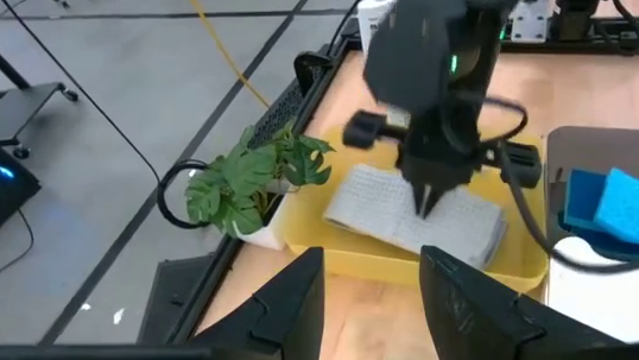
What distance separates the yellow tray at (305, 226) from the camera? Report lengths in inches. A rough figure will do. 18 inches, roughly.
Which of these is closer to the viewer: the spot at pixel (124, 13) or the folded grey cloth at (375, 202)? The folded grey cloth at (375, 202), it seems.
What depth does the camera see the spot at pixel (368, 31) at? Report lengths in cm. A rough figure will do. That's 53 centimetres.
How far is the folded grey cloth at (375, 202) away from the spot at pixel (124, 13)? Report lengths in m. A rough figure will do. Just about 3.85 metres.
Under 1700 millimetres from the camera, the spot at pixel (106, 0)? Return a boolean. false
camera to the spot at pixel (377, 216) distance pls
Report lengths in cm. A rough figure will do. 41 centimetres, roughly.
